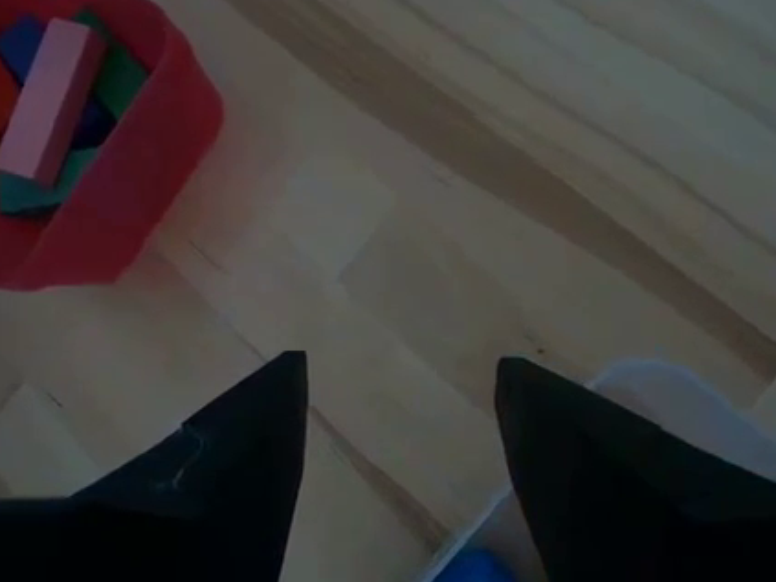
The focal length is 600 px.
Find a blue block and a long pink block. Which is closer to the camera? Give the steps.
Blue block: pixel (19, 41), depth ≈ 29.5 cm
Long pink block: pixel (35, 144), depth ≈ 26.7 cm
Depths: 26.7 < 29.5
Closer: long pink block
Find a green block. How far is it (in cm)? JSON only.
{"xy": [120, 78], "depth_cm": 28.0}
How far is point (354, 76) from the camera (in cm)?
27.1
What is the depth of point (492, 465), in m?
0.235
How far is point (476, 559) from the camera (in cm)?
21.0
